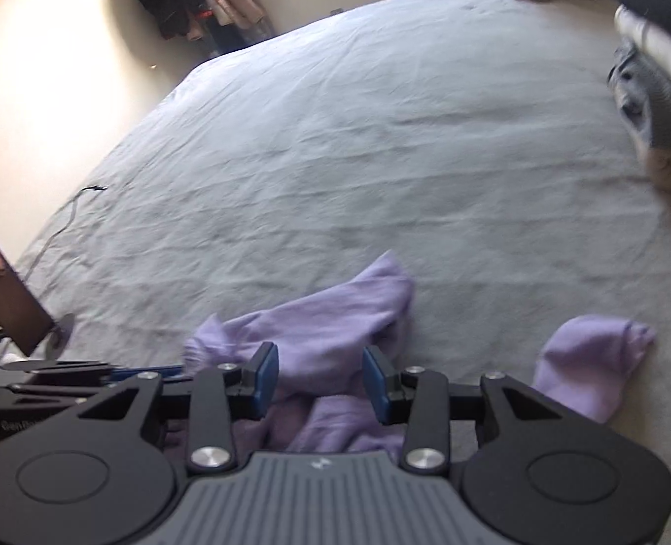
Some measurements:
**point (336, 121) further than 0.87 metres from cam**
No

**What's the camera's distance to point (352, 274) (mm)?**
Approximately 278 millimetres

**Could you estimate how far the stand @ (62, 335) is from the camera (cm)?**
Approximately 42.0 centimetres

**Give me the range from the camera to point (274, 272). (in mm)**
Approximately 314 millimetres

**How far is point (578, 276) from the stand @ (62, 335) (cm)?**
Approximately 59.9 centimetres

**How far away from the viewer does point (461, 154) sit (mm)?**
Approximately 317 millimetres

